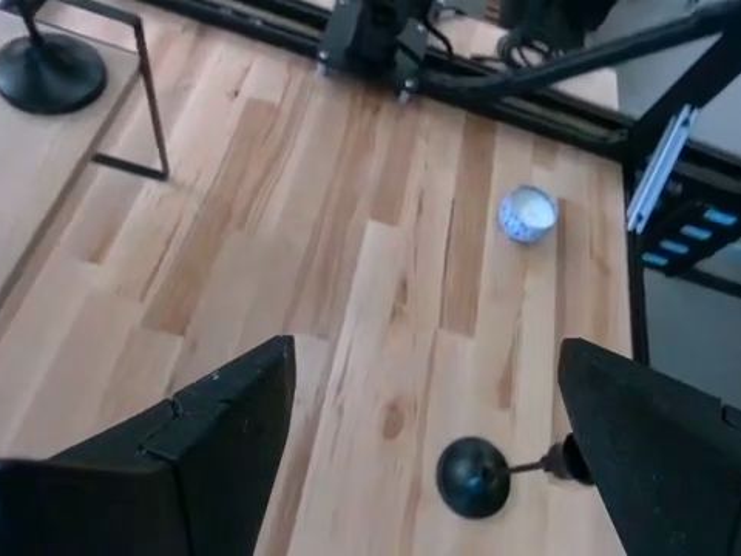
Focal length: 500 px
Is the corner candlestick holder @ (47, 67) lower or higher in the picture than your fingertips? Higher.
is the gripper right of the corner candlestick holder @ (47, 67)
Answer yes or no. yes
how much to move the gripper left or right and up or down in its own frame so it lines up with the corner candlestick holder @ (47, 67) Left 236 mm; up 78 mm.
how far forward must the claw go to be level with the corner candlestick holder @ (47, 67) Approx. 261 mm.
